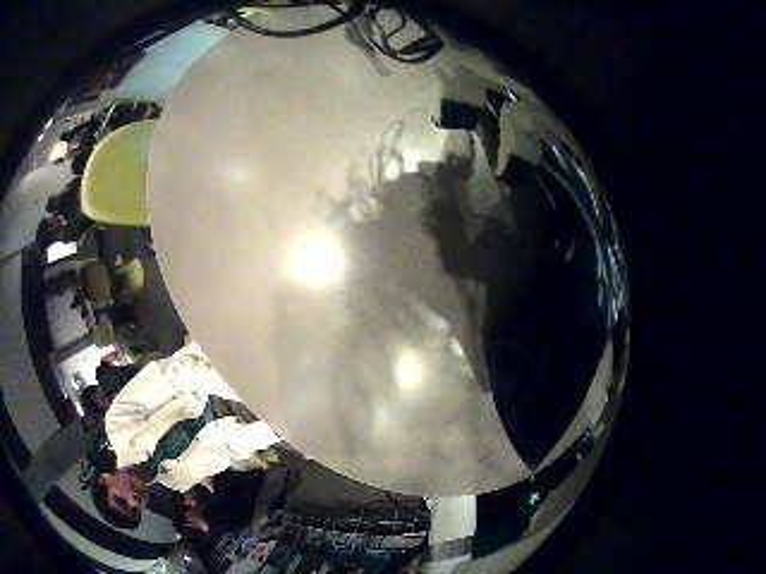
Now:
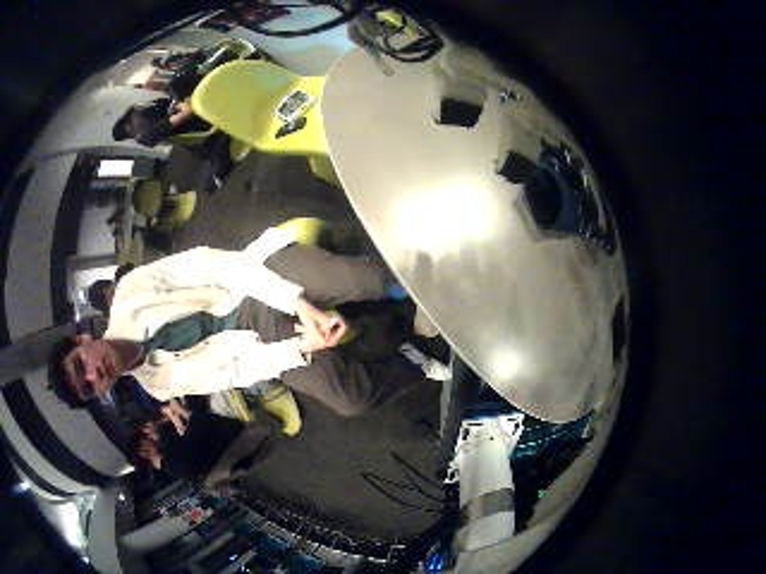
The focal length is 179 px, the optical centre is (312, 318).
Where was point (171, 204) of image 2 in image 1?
[121, 276]
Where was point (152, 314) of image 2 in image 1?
[143, 441]
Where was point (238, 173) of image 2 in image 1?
hidden
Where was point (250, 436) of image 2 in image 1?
[271, 483]
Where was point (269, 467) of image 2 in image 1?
[307, 489]
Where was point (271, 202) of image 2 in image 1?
hidden
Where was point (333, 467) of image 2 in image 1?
hidden
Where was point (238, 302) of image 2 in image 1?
[206, 399]
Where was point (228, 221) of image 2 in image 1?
hidden
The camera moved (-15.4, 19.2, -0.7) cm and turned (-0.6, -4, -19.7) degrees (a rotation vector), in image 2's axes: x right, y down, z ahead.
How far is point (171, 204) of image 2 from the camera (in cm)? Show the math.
In image 1: (121, 276)
Lens distortion: too large to triangulate
Estimated depth: about 162.5 cm
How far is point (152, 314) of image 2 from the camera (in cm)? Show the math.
In image 1: (143, 441)
Lens distortion: too large to triangulate
Estimated depth: about 37.8 cm
